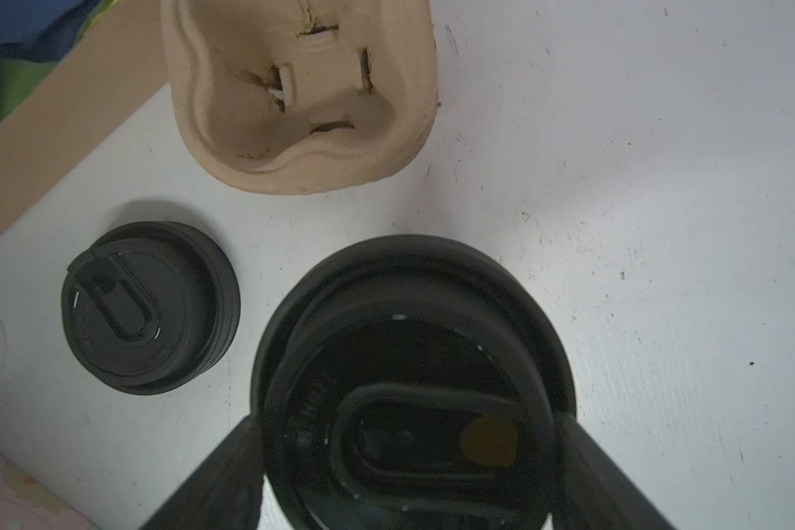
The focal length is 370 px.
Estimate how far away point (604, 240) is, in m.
0.199
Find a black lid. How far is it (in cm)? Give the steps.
Pixel: (151, 306)
Endpoints: (112, 230), (187, 380)
Size in pixels = √((187 − 112)² + (380 − 230)²) = 168 px
Real size ≈ 8.5 cm
Depth = focal length × real size ÷ size in pixels = 370 × 8.5 ÷ 168 = 18.7 cm
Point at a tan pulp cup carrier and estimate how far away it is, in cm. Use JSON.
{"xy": [299, 31], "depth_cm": 17.5}
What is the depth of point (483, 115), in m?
0.205
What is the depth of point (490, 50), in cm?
20.4
